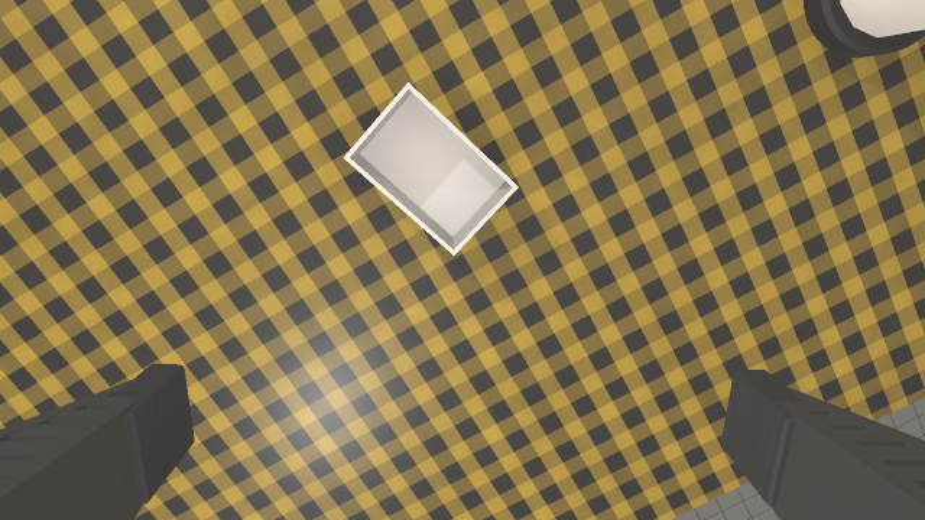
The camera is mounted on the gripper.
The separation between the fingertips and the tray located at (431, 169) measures 0.29 m.
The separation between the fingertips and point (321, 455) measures 0.37 m.
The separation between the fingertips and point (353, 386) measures 0.33 m.
